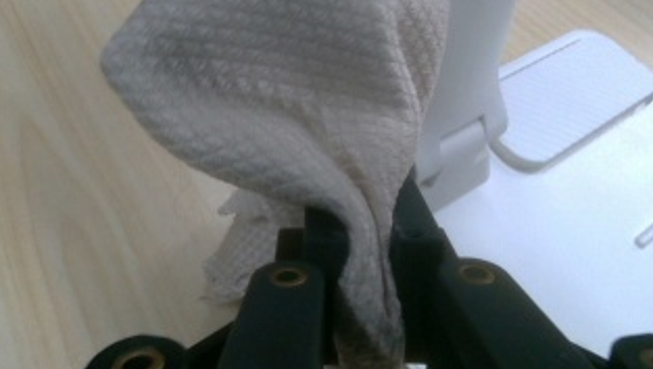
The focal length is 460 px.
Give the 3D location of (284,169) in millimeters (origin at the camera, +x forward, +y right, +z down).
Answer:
(73, -7, -2)

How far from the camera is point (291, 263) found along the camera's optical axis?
7.2 centimetres

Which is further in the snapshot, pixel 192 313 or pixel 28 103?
pixel 28 103

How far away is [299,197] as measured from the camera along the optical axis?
0.076m

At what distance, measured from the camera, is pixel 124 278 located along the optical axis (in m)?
0.144

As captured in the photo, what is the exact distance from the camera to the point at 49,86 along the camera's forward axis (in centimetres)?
18.0

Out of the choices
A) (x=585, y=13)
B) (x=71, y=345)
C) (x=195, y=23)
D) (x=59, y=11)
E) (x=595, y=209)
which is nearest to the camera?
(x=195, y=23)

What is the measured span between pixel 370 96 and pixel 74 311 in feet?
0.386

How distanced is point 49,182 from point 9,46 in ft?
0.251

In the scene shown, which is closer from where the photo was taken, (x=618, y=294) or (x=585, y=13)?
(x=618, y=294)

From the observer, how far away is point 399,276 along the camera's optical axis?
2.97 inches

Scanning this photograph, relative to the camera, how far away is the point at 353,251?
0.246 ft

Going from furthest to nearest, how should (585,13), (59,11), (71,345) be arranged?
1. (585,13)
2. (59,11)
3. (71,345)

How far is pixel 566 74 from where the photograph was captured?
0.612ft

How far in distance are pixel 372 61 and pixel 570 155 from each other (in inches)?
5.10

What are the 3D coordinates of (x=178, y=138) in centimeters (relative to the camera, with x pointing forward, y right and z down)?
(7.0, -2.3, -0.7)

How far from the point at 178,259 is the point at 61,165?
0.059 metres

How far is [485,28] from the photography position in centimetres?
11.2

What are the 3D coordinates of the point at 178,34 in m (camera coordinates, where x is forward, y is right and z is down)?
(0.066, -0.022, -0.022)

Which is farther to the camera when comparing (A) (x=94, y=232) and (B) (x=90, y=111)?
(B) (x=90, y=111)

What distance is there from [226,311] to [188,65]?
0.304 feet

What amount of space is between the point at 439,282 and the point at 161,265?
0.349ft

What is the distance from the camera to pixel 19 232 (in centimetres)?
14.8
